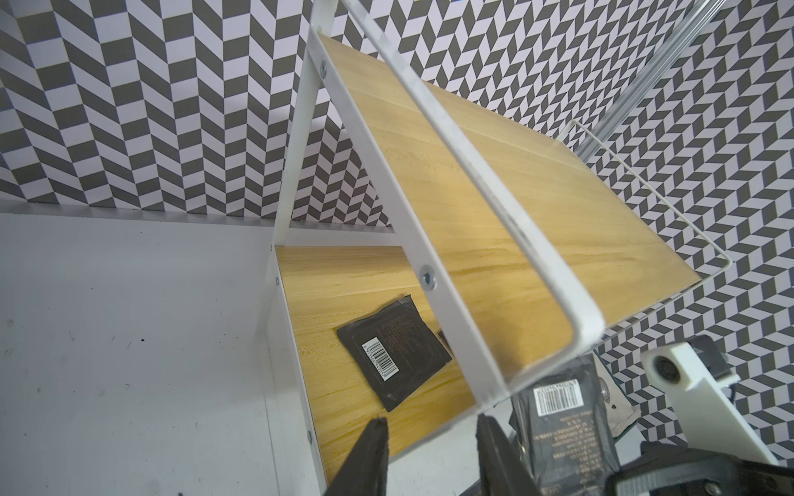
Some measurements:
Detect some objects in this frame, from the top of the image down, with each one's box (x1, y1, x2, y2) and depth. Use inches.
- black packet: [337, 295, 452, 412]; 10.2 in
- black packet: [517, 353, 620, 496]; 7.5 in

